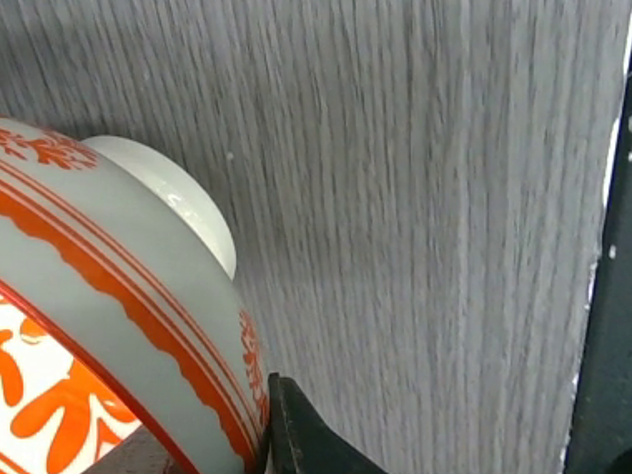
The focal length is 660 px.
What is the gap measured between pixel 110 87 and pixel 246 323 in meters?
0.08

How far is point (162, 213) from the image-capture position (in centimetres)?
10.1

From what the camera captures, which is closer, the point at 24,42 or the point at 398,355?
the point at 24,42

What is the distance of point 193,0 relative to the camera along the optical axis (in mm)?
142

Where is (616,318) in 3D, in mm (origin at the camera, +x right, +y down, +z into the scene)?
(70, 20, 160)

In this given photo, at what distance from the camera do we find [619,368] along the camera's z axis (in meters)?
0.17

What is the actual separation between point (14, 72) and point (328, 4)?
0.08 m

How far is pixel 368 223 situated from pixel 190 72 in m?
0.05

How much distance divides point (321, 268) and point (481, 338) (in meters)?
0.04

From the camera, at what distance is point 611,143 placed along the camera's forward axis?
139 millimetres

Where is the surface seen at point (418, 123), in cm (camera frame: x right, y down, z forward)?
(2.1, -2.4, 14.6)

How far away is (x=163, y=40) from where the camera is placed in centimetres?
14.8

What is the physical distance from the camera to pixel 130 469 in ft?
0.27

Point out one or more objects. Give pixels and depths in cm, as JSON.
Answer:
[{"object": "grey table", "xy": [434, 150], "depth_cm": 14.8}, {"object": "small red-orange bowl", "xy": [0, 325], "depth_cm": 15.2}]

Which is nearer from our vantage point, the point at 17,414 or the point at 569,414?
the point at 17,414

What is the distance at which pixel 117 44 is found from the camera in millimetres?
150

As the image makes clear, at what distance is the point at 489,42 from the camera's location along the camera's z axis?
13.4 cm

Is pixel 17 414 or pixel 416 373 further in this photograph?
pixel 416 373
